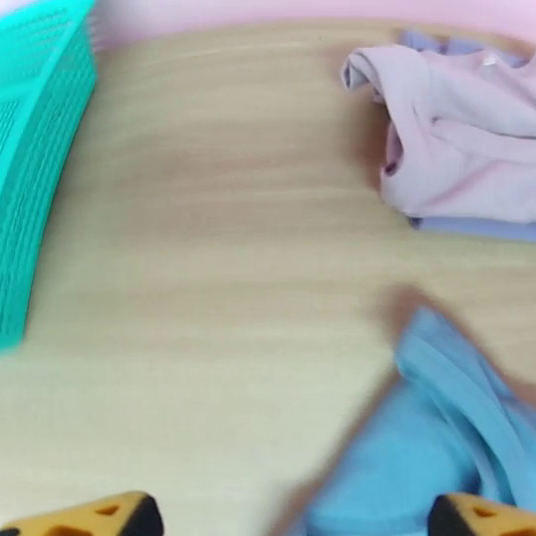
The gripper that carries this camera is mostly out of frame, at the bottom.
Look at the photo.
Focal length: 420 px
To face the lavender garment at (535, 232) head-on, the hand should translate 0.18m to the right and 0.01m up.
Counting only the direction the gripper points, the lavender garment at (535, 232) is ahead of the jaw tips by 0.21m.
